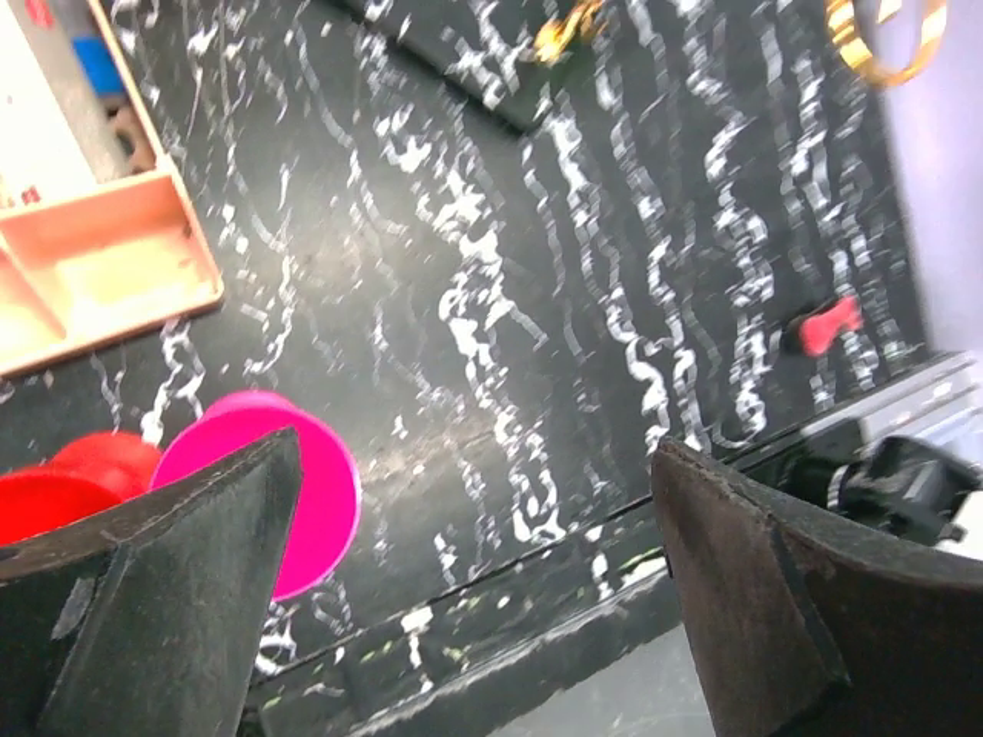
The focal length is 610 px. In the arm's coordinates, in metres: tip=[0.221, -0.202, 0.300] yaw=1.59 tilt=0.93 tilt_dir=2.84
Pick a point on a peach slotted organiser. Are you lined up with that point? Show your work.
Peach slotted organiser: at (100, 264)
Spot straight below the gripper: (313, 397)
Error right in the picture ≈ -0.127 m
Error up in the picture ≈ 0.082 m
Picture right, in the arm's axes = (cos(yaw), sin(yaw)) = (cos(1.59), sin(1.59)) = (-0.019, 1.000)
Picture up, in the arm's axes = (-sin(yaw), cos(yaw)) = (-1.000, -0.019)
Move = error right × picture right + error up × picture up = -0.127 × (-0.019, 1.000) + 0.082 × (-1.000, -0.019) = (-0.080, -0.129) m
Target = tip + move = (0.221, -0.202) + (-0.080, -0.129) = (0.141, -0.331) m
Length of the move = √((-0.080)² + (-0.129)²) = 0.152 m
Lined up (within 0.02 m)? 0.152 ≥ 0.02, so no
